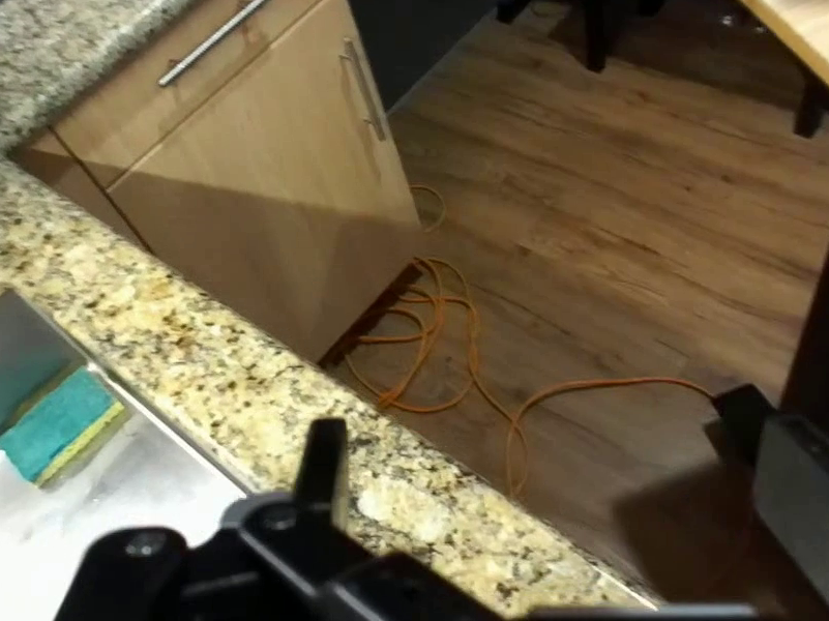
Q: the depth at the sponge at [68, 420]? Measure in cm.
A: about 76.6 centimeters
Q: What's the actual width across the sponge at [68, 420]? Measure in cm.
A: about 11.3 centimeters
